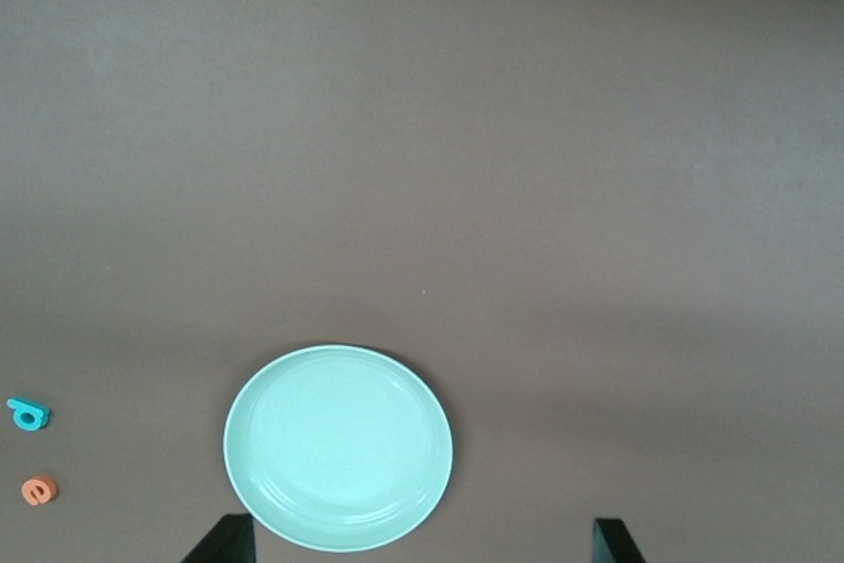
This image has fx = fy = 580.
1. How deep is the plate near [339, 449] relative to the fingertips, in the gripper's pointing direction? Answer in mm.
About 352mm, forward only.
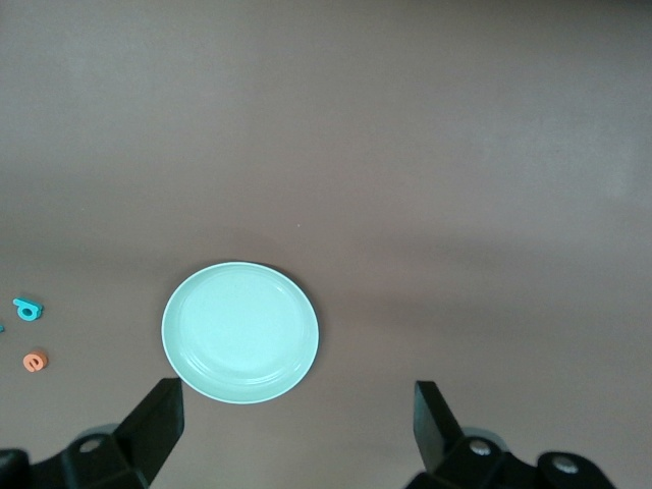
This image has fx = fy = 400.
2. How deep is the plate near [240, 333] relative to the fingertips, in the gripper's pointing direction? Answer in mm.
About 352mm, forward only.
